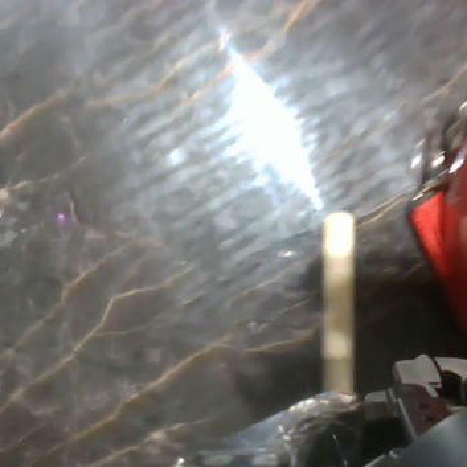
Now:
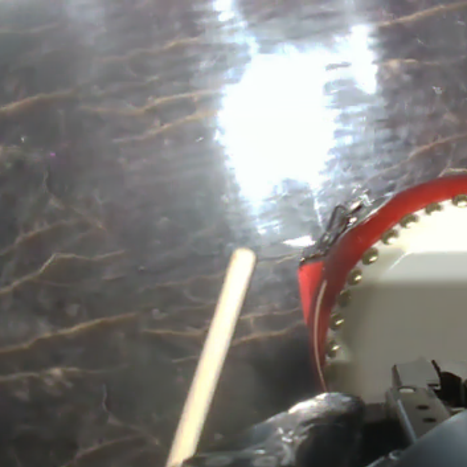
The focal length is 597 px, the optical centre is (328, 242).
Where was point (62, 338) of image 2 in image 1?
[153, 393]
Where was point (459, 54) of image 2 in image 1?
out of view
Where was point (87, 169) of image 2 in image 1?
[118, 181]
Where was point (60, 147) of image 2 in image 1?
[77, 164]
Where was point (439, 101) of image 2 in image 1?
out of view
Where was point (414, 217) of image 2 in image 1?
out of view
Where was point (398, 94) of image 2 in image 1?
out of view
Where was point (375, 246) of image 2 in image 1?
out of view
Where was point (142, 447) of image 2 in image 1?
out of view
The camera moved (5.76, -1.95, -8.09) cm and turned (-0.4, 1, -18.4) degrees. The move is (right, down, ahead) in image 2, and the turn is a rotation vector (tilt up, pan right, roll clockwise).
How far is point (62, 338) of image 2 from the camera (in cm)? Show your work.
Same point in image 1: (153, 393)
Lens distortion: small
Corrected for the turn = (153, 393) rotated by (0.4, -1, 18.4) degrees = (104, 325)
Parallax in x = 104 - 62 = 42 px
Pixels from centre = 104 - 328 = -224 px
Depth = (focal length × move right - pixels from centre × move ahead) / parallax = (597 × 5.76 - (-224) × (-8.09)) / 42 = (3438.72 - 1812.16) / 42 = 1626.56 / 42 = 38.7 cm
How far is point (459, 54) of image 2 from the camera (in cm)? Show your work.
Same point in image 1: out of view, so can't triangulate
Depth ≈ 38.4 cm
